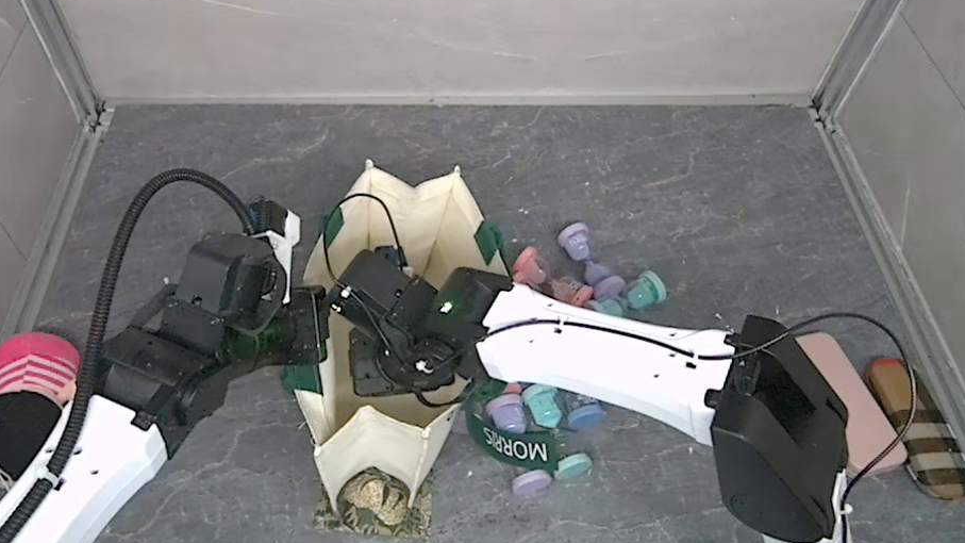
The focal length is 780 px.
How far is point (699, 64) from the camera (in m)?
1.217
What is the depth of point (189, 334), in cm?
58.2
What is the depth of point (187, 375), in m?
0.531
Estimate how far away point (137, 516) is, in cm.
83.9
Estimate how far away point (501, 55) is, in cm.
120.1
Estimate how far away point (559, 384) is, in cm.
57.6
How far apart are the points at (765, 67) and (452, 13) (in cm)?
51.0
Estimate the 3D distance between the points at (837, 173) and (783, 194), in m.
0.124
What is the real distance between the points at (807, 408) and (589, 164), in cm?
65.9
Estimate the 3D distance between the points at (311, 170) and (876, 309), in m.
0.788
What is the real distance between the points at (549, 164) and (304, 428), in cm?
61.2
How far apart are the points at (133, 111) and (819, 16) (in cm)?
106.2
